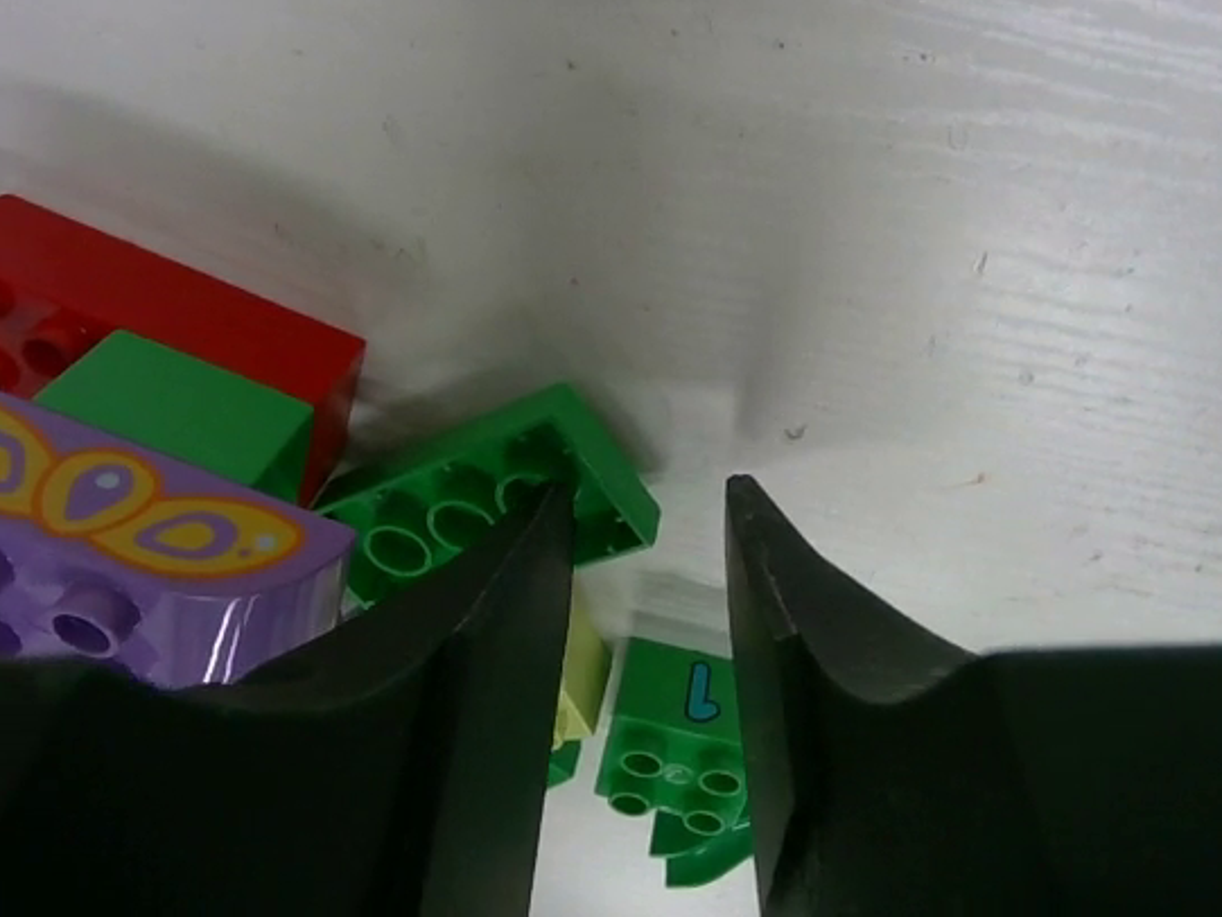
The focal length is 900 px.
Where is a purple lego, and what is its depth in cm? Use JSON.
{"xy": [105, 549], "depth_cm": 10.8}
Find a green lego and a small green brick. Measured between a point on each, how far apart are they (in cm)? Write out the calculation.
Green lego: pixel (136, 387), depth ≈ 12.7 cm
Small green brick: pixel (671, 760), depth ≈ 17.6 cm
Difference in the image plane ≈ 10.6 cm
Depth difference = 17.6 − 12.7 = 4.9 cm
Straight-line distance = √(difference in the image plane² + depth difference²) = √(10.6² + 4.9²) = 11.7 cm
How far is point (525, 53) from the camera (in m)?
0.119
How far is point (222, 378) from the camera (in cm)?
13.4
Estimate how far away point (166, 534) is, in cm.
11.2
